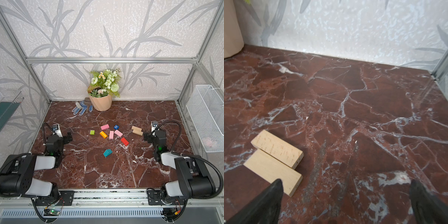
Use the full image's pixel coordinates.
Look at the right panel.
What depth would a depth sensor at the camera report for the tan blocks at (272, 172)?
17.0cm
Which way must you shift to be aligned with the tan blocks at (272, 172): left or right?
Left
